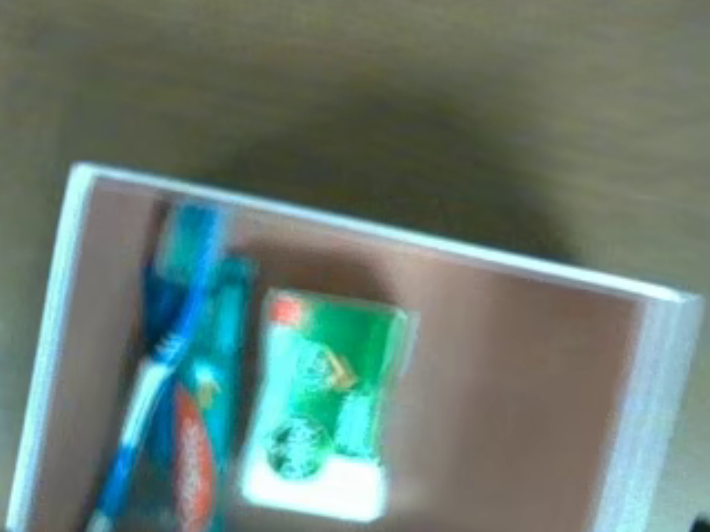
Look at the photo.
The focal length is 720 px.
How far off is the point at column 96, row 47 from whoever took this picture? Round it. 32 centimetres
Roughly how far is the point at column 492, row 112 from the point at column 208, row 446 in the actual scene? Round it. 19 centimetres
Please report the distance between the lens and the point at column 279, row 223. Round it. 31 centimetres
quick q: the point at column 403, row 510 under 60 centimetres from the cam? yes
depth of the point at column 492, row 112
Round it. 31 centimetres
How far is the point at column 357, row 490 to the point at column 96, row 47? Round it. 22 centimetres
What depth does the camera see the point at column 357, row 490 at? Round it. 29 centimetres
How far is the point at column 217, row 274 from where the picture was taken? Round it. 31 centimetres
